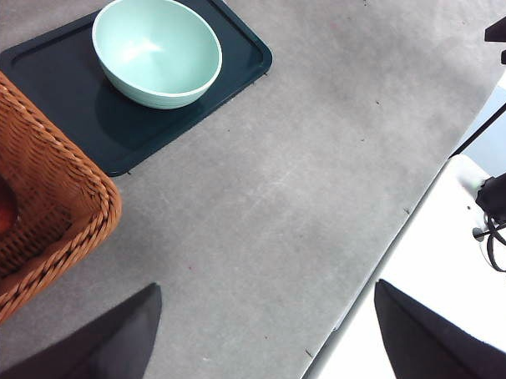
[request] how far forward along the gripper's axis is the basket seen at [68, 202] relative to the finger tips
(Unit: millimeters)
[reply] 192 mm
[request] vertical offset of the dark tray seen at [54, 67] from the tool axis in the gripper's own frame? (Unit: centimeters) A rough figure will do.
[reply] up 6 cm
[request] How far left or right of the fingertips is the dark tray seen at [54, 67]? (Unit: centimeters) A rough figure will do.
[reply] left 21 cm
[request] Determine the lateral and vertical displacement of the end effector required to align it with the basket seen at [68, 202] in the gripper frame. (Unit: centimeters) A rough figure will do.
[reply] left 17 cm; down 4 cm
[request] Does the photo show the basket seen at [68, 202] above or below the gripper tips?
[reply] above
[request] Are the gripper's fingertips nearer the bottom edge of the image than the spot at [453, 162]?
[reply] yes
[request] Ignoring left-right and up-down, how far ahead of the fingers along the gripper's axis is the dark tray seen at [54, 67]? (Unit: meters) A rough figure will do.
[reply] 0.30 m
